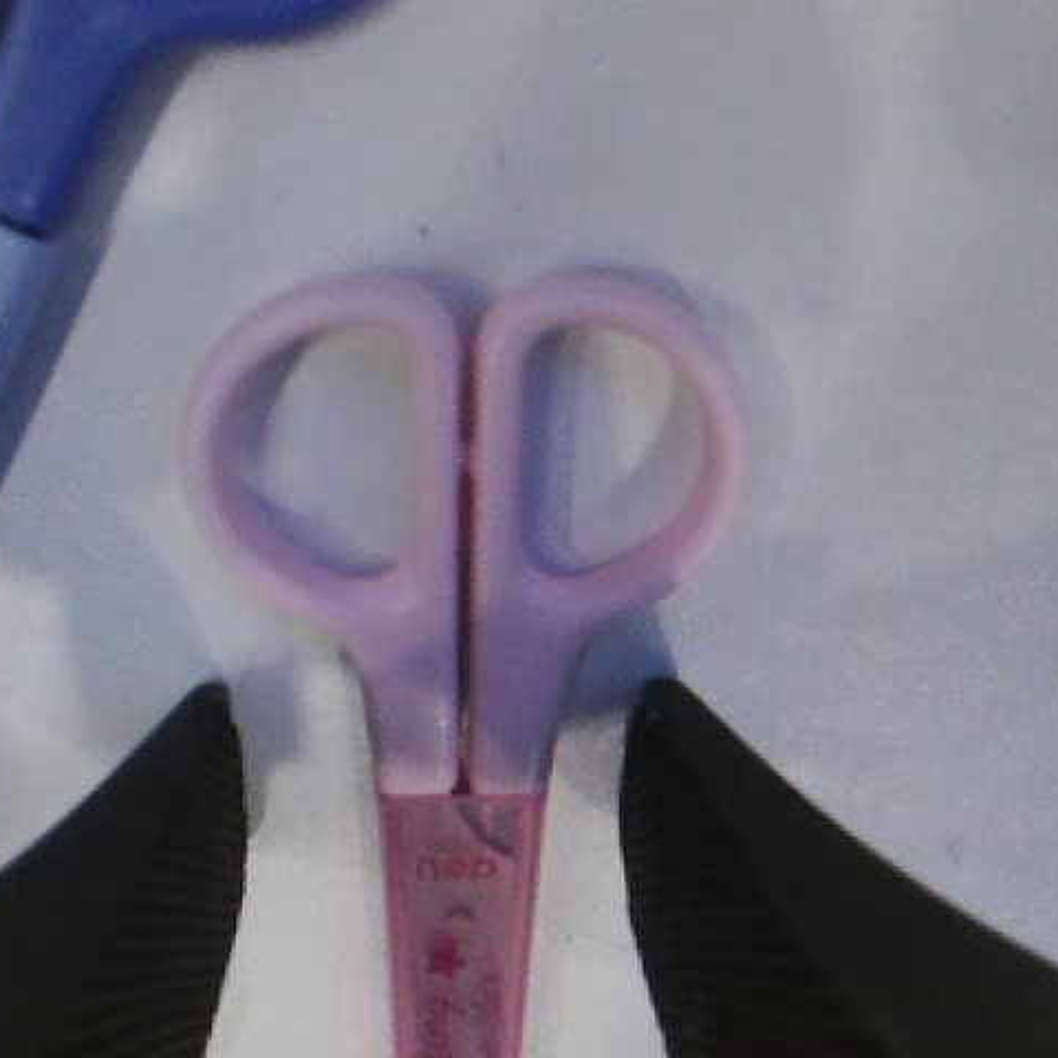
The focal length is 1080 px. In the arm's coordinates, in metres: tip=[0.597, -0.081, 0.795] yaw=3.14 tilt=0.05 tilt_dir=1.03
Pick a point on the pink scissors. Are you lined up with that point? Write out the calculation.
Pink scissors: at (468, 552)
Where the gripper would land: (428, 715)
Offset right in the image: about 0.004 m
Offset up in the image: about 0.022 m
Image right, in the arm's axes = (cos(yaw), sin(yaw)) = (cos(3.14), sin(3.14)) = (-1.000, 0.002)
Image up, in the arm's axes = (-sin(yaw), cos(yaw)) = (-0.002, -1.000)
Move = offset right * image right + offset up * image up = 0.004 * (-1.000, 0.002) + 0.022 * (-0.002, -1.000) = (-0.004, -0.022) m
New position = tip + move = (0.597, -0.081) + (-0.004, -0.022) = (0.593, -0.103) m
Distance to move = sqrt((-0.004)^2 + (-0.022)^2) = 0.022 m
Lined up (within 0.02 m)? 0.022 >= 0.02, so no
